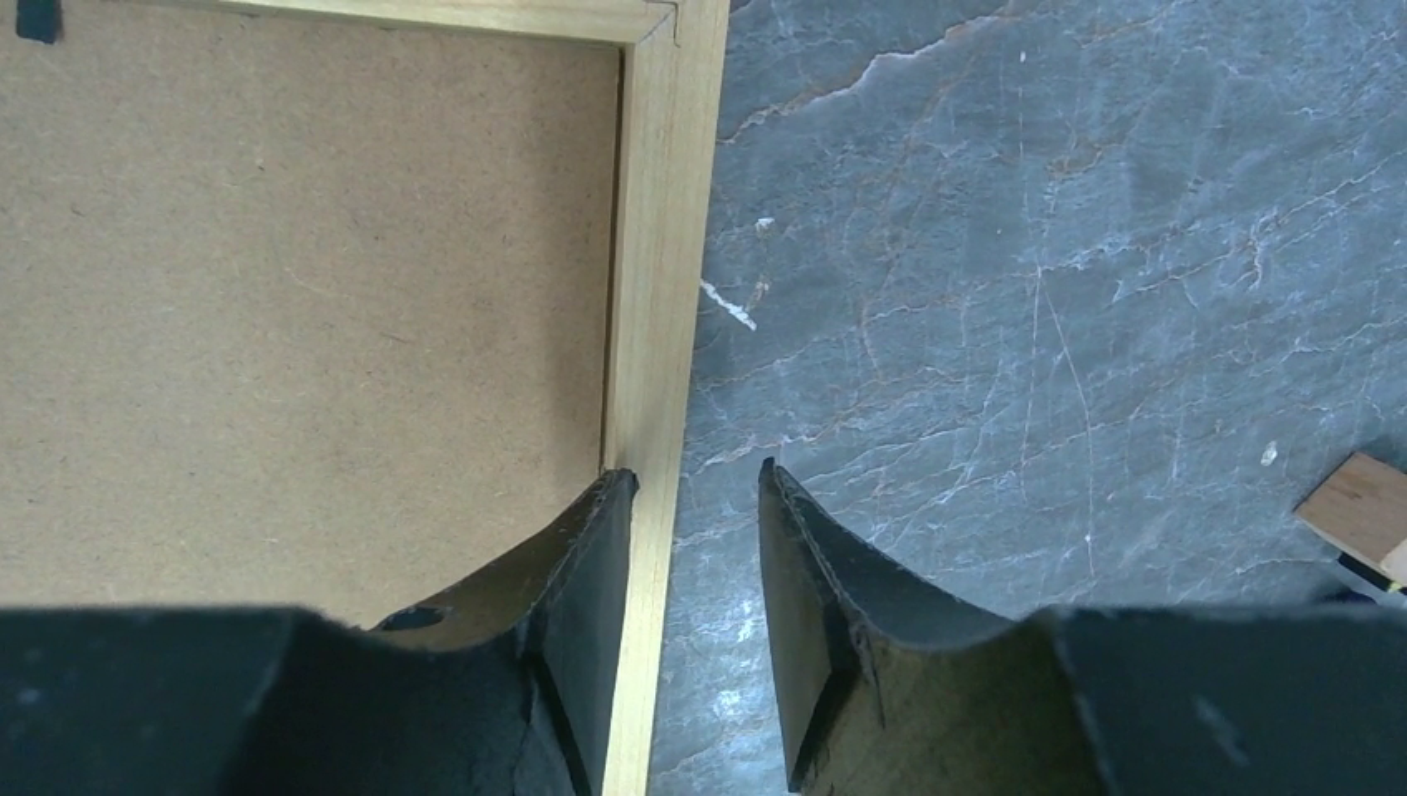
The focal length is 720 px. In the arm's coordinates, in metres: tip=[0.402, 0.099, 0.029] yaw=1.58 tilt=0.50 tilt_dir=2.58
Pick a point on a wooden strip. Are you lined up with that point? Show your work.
Wooden strip: at (676, 58)
Where the gripper would land: (681, 460)
Gap right in the image ≈ -0.001 m
Gap up in the image ≈ 0.079 m
Image right, in the arm's axes = (cos(yaw), sin(yaw)) = (cos(1.58), sin(1.58)) = (-0.009, 1.000)
Image up, in the arm's axes = (-sin(yaw), cos(yaw)) = (-1.000, -0.009)
Move = gap right · image right + gap up · image up = -0.001 · (-0.009, 1.000) + 0.079 · (-1.000, -0.009) = (-0.079, -0.002) m
New position = tip + move = (0.402, 0.099) + (-0.079, -0.002) = (0.323, 0.097) m
Distance to move = √((-0.079)² + (-0.002)²) = 0.079 m
Lined up (within 0.02 m)? 0.079 ≥ 0.02, so no
